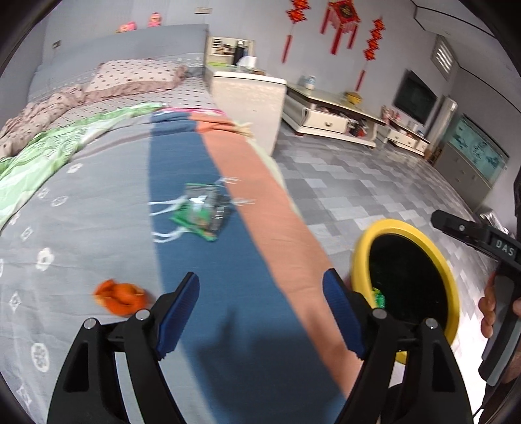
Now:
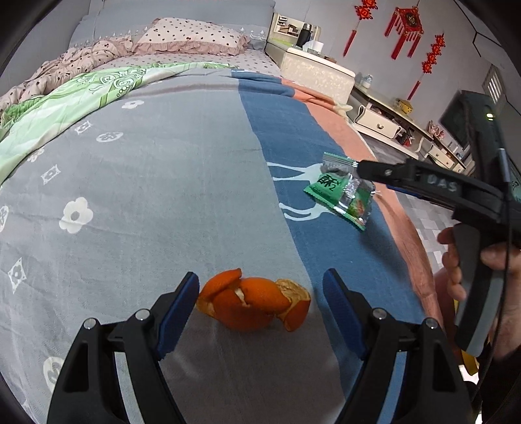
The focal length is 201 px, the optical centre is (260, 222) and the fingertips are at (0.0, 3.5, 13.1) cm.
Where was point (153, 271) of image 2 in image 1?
[83, 286]
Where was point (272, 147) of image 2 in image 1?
[157, 188]
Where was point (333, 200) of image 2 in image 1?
[187, 221]
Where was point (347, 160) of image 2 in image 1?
[203, 185]
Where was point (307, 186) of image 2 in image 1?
[174, 214]
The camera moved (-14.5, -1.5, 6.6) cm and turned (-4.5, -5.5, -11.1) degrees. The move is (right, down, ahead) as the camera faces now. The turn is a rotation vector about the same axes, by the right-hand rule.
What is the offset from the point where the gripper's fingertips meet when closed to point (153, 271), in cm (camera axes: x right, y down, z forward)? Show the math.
Match in image 1: (83, 286)
Lens distortion: too large to triangulate
Depth by eye ≈ 14.0 cm
Right of the camera ≈ -8.5 cm
Down from the camera ≈ 3.9 cm
Offset = (right, down, depth) - fingertips = (-8.5, 3.9, 14.0) - (0.0, 3.5, 13.1) = (-8.5, 0.4, 0.9) cm
Is that point where the fingertips would close? no
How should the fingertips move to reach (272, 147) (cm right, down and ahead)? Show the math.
Match in image 1: (157, 188)
Lens distortion: too large to triangulate
Depth by eye ≈ 25.3 cm
Right of the camera ≈ 1.6 cm
Down from the camera ≈ -9.9 cm
Offset = (right, down, depth) - fingertips = (1.6, -9.9, 25.3) - (0.0, 3.5, 13.1) = (1.6, -13.4, 12.2) cm
Is that point where the fingertips would close? no
